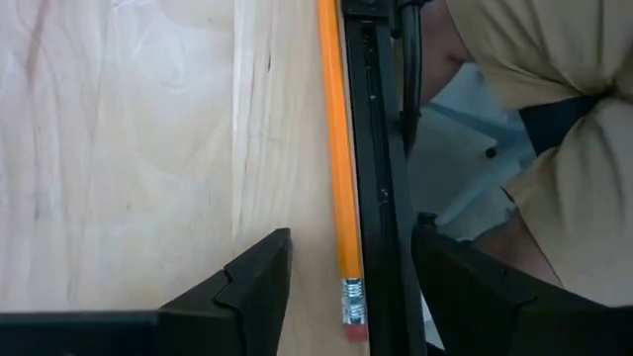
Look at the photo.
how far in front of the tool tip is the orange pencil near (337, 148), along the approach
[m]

Roughly 0.011 meters ahead of the tips.

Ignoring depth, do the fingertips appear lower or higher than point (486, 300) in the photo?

In the photo, the fingertips appear higher than point (486, 300).

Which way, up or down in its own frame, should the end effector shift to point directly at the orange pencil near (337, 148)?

Go up.

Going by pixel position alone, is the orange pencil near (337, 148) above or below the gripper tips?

The orange pencil near (337, 148) appears above the gripper tips in the image.

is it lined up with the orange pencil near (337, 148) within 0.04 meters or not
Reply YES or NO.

YES

